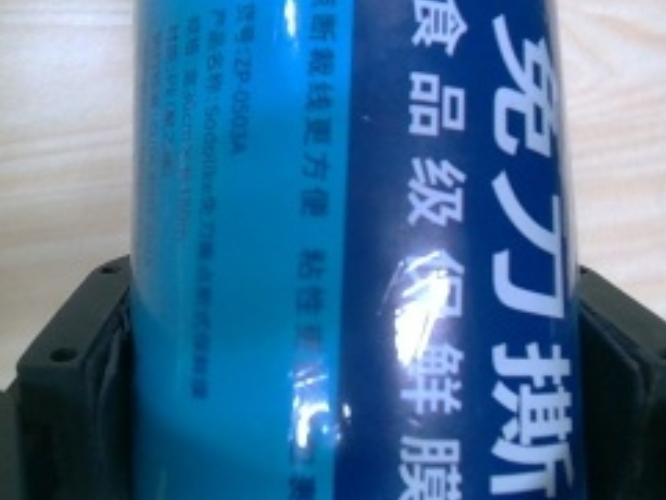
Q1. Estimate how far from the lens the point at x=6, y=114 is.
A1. 7.8 inches

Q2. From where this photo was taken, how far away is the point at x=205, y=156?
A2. 2.6 inches

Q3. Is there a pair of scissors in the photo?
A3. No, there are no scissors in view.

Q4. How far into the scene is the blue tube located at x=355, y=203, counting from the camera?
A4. 2.4 inches

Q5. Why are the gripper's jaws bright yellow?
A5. They're black, not yellow.

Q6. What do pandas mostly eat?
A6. Bamboo.

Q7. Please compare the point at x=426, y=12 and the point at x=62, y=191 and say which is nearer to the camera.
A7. The point at x=426, y=12

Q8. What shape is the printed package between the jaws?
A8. It looks like a cylinder.

